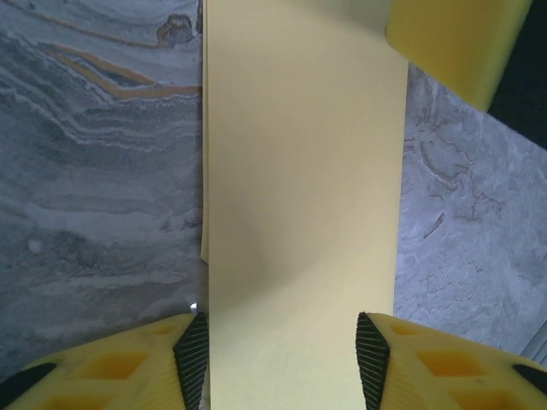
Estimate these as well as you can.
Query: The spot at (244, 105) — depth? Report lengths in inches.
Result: 3.7 inches
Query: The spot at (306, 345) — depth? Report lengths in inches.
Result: 5.1 inches
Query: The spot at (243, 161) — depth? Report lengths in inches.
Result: 3.8 inches
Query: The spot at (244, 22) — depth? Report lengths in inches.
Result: 3.5 inches
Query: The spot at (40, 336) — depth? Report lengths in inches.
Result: 2.8 inches
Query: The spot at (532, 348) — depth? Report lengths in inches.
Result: 16.3 inches
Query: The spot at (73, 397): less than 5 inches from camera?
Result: yes
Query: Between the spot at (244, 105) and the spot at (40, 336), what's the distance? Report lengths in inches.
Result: 2.9 inches
